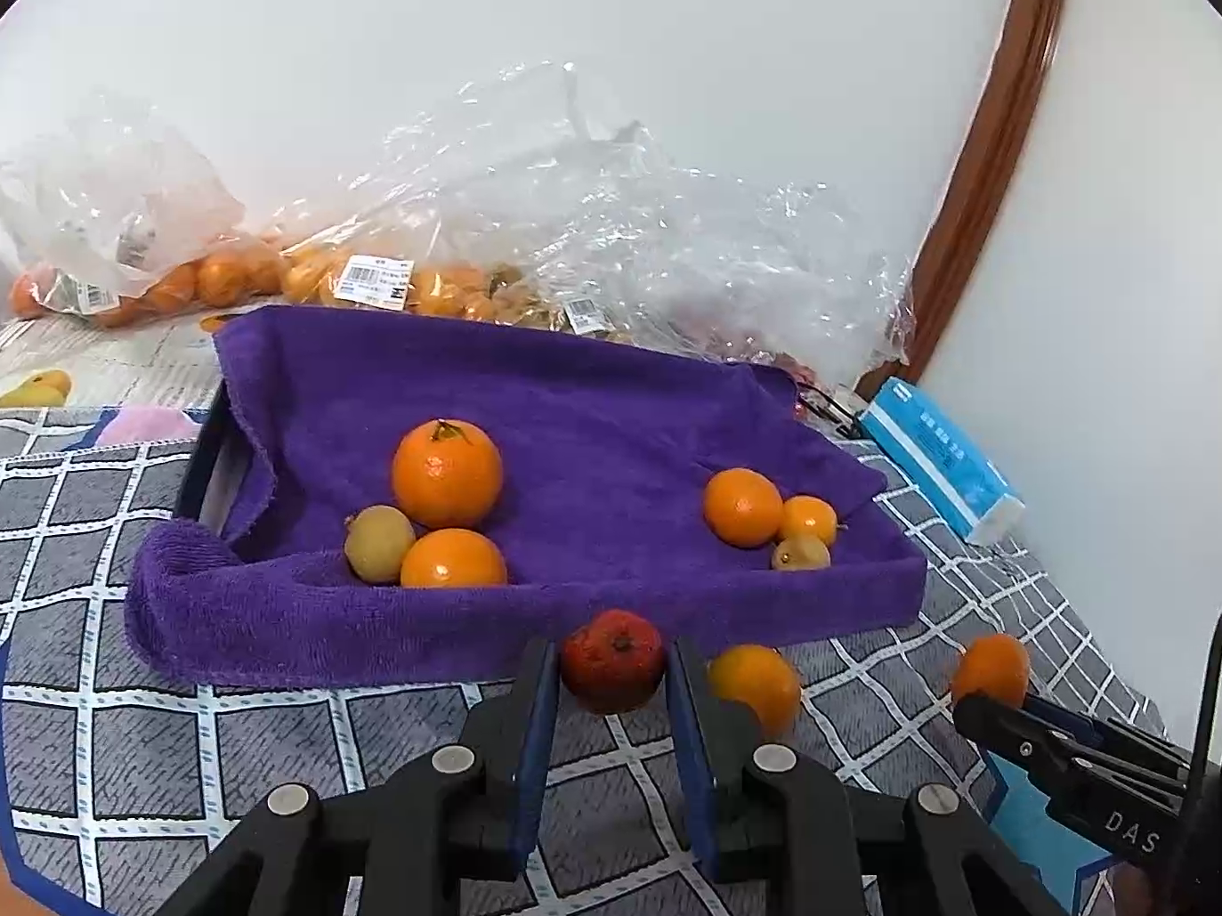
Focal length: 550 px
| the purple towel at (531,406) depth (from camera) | 30.3 cm |
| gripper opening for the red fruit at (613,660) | 2.4 cm |
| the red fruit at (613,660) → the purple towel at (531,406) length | 21.7 cm |
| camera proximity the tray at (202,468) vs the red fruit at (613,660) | the red fruit |
